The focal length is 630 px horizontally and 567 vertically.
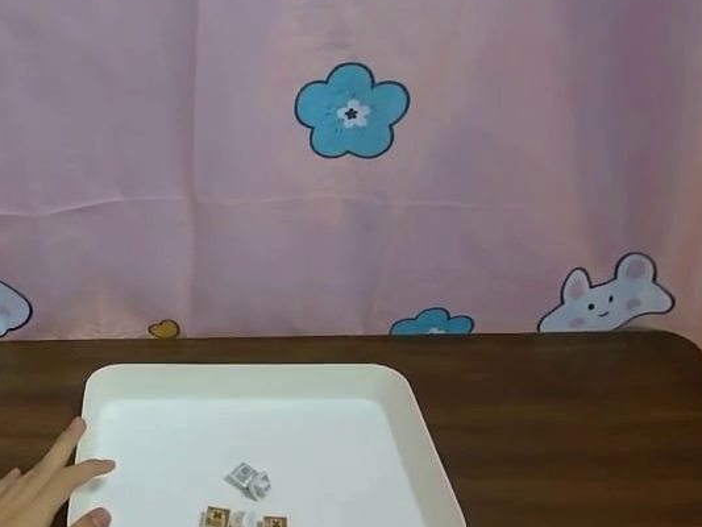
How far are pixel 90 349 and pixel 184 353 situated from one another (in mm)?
93

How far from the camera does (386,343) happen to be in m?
0.683

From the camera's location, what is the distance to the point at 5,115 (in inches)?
16.44

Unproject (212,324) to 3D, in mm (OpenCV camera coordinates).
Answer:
(-132, 65, 601)

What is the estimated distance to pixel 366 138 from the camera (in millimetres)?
522

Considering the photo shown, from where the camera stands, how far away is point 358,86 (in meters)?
0.495

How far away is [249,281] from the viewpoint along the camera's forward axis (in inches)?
22.86

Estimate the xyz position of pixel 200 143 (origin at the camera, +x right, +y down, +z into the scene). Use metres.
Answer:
(-0.113, -0.102, 0.482)

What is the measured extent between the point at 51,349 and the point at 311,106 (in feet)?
1.124

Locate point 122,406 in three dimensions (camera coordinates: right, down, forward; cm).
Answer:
(-18.3, 12.9, 48.5)

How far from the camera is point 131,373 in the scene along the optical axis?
1.649 ft

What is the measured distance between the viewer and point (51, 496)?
0.376 m

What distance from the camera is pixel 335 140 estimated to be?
1.705 feet

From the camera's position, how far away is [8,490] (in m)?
0.391
